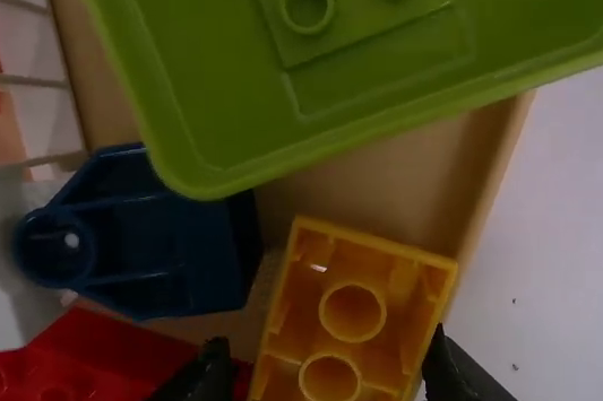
### Claim one: the yellow-orange block near column 329, row 381 sits left of the dark blue block near column 166, row 238. Claim two: the yellow-orange block near column 329, row 381 sits right of the dark blue block near column 166, row 238. Which claim is true, the second claim or the first claim?
The second claim.

### Between the claim that the red block near column 77, row 392 is further left than the yellow-orange block near column 329, row 381 and the claim that the yellow-orange block near column 329, row 381 is further left than the red block near column 77, row 392, which is correct, the first claim or the second claim?
The first claim.

### I want to add a text label beside the red block near column 77, row 392 on its side facing the gripper. Should it go to the left or right of the red block near column 77, row 392?
Right.

### Treating the image as a 2D array with row 0 at the bottom, is the red block near column 77, row 392 in a lower-numbered row than the dark blue block near column 166, row 238?
Yes.

